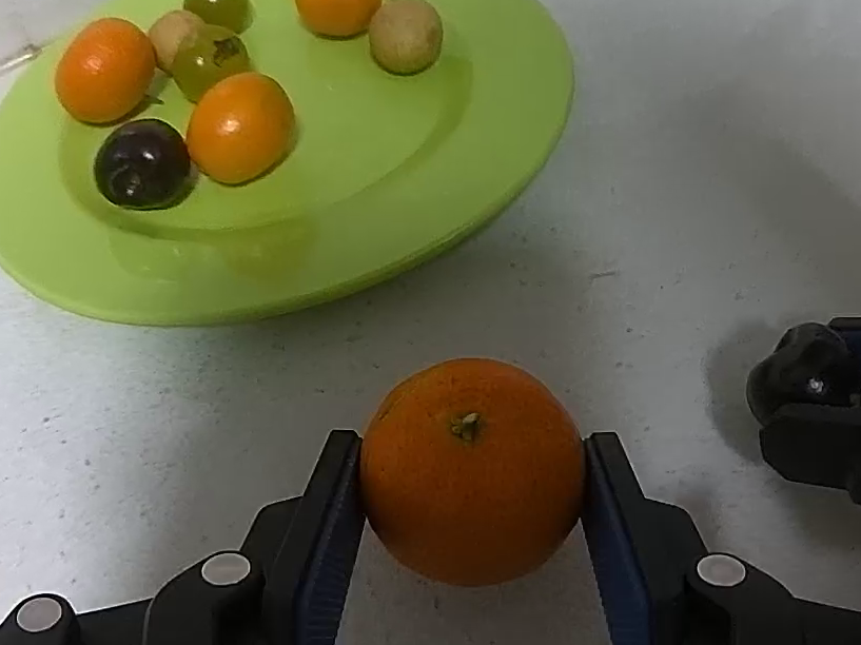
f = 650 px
[INFO] width of the orange located at (470, 451): 4 cm.
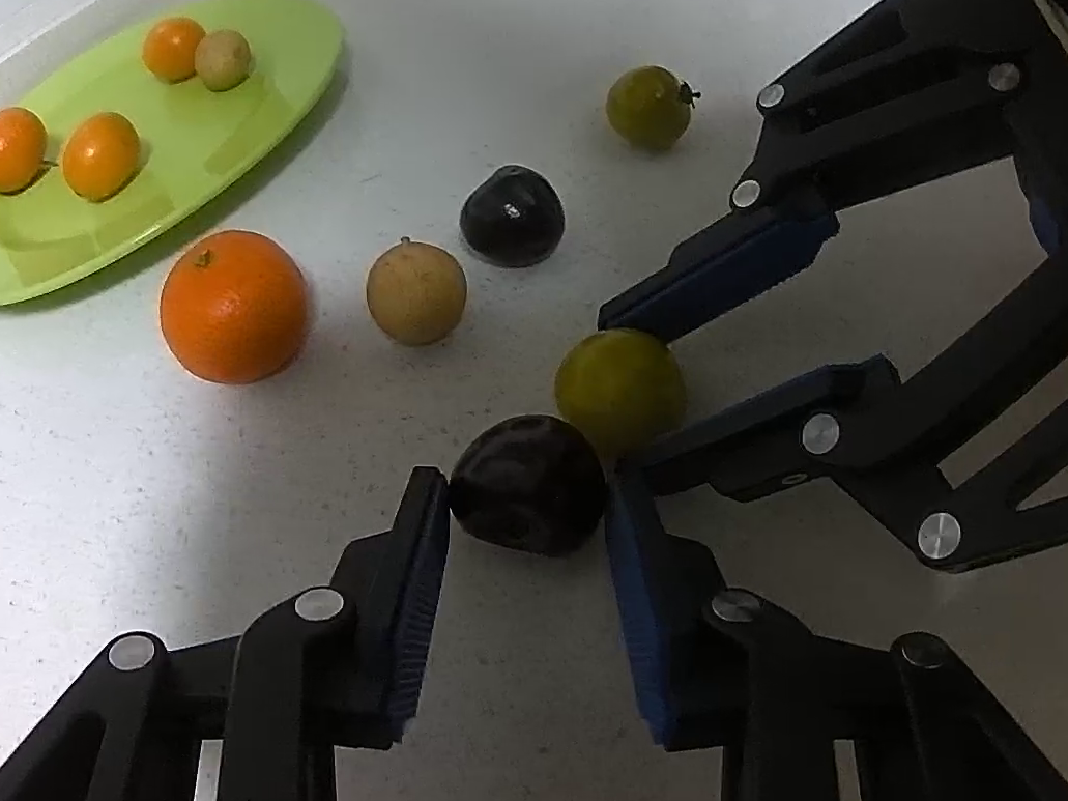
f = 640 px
[INFO] width of the green fruit located at (651, 106): 3 cm.
